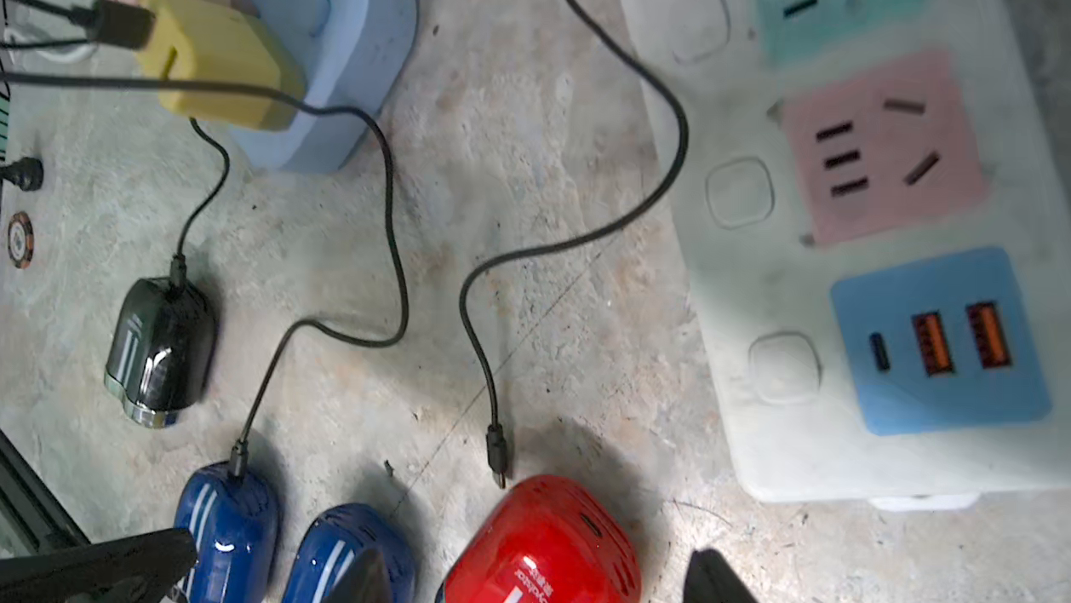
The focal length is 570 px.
What horizontal direction, left or right, takes the white power strip to the blue shaver @ column 226, row 557 in this picture?
left
The red shaver @ column 539, row 600 remains still. In the picture, must the black shaver @ column 159, row 350 travel down or up to get to it?
down
The black shaver @ column 159, row 350 doesn't move. Which way, right or left, does the blue cube socket need to travel in the image to reach it?
left
would the black shaver @ column 159, row 350 travel farther from the camera or closer to it on its way to the white power strip?
closer
If someone dragged the blue shaver @ column 226, row 557 to the red shaver @ column 539, row 600, would that drag bring the object closer to the camera or farther from it?
closer
